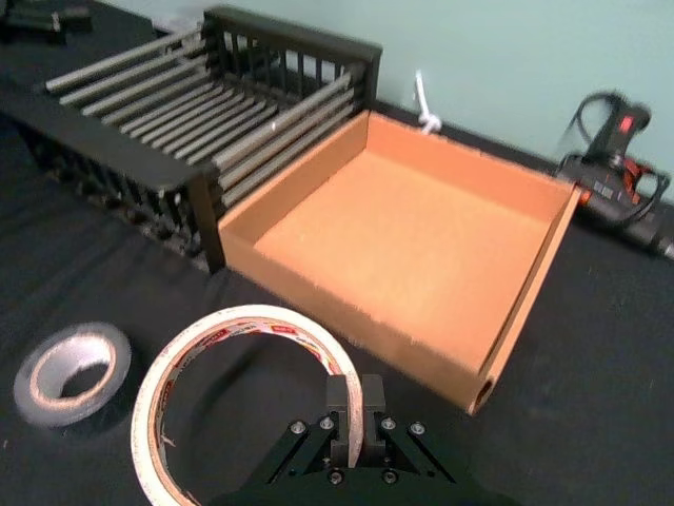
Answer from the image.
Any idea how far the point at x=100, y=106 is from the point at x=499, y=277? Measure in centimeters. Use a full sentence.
Between the point at x=100, y=106 and the point at x=499, y=277, the distance is 38.6 centimeters.
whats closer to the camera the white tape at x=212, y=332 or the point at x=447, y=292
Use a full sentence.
Between the white tape at x=212, y=332 and the point at x=447, y=292, the lens is nearest to the white tape at x=212, y=332.
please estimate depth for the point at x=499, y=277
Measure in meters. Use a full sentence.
In this image, the depth of the point at x=499, y=277 is roughly 0.309 meters.
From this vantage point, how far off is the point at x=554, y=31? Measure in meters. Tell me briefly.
The point at x=554, y=31 sits 0.363 meters from the camera.
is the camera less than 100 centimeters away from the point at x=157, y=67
yes
